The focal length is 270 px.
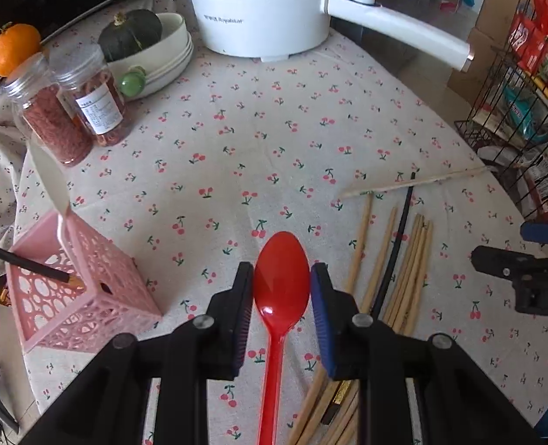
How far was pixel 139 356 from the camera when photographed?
0.069m

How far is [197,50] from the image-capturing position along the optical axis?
0.362 meters

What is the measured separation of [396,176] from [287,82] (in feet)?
0.620

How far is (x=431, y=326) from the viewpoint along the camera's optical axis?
187 mm

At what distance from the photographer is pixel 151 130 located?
28.8cm

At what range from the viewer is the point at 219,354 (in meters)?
0.072

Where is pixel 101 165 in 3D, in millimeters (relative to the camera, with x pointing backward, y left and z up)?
(-268, 207, 64)

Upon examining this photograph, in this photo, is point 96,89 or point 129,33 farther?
point 129,33

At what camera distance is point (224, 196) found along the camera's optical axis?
24.9 centimetres

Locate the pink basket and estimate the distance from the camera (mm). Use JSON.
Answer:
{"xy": [75, 300], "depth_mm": 107}

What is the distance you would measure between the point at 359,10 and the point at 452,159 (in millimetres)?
222

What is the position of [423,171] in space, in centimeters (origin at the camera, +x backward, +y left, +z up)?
(-25.6, -16.3, 5.4)

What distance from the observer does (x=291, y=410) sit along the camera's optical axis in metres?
0.166

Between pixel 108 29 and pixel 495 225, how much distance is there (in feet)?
1.786

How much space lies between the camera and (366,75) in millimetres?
328

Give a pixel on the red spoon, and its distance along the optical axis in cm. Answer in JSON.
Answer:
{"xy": [277, 322], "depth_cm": 11.5}

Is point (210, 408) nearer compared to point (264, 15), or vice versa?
point (210, 408)

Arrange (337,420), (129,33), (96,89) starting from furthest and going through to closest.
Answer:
1. (129,33)
2. (96,89)
3. (337,420)

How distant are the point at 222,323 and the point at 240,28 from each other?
35.1 centimetres
